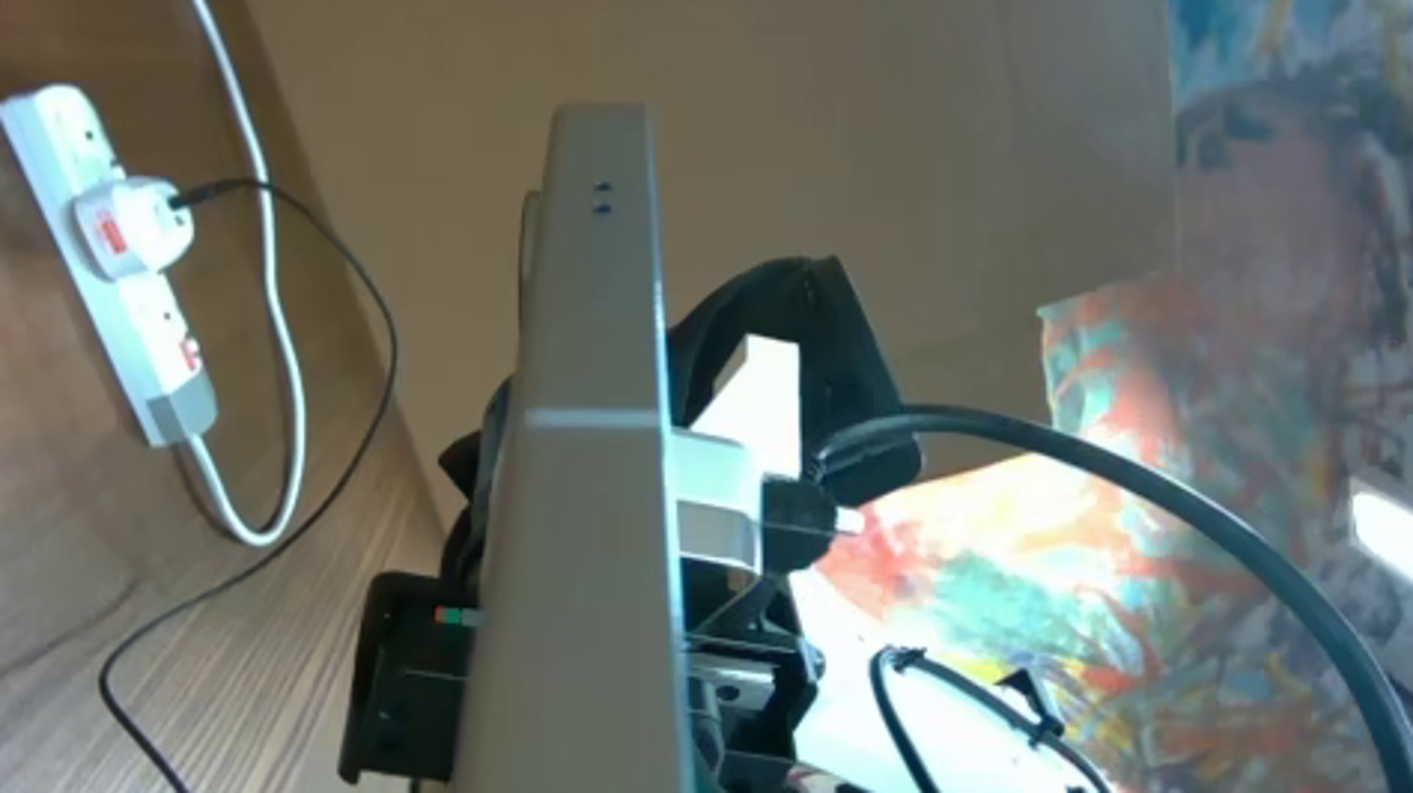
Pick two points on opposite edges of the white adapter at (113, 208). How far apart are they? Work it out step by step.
Physical size ≈ 20.0 cm
Opposite edges: (57, 86), (211, 422)
Apparent size = √((211 − 57)² + (422 − 86)²) = 370 px
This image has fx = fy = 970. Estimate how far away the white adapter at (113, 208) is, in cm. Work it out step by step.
Depth = focal length × physical size ÷ apparent size = 970 × 20.0 ÷ 370 = 52.4 cm
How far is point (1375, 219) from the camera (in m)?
2.478
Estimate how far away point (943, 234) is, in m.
0.897
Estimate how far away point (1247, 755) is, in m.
3.279
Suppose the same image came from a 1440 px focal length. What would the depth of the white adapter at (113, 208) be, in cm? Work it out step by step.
Depth = focal length × physical size ÷ apparent size = 1440 × 20.0 ÷ 370 = 77.8 cm
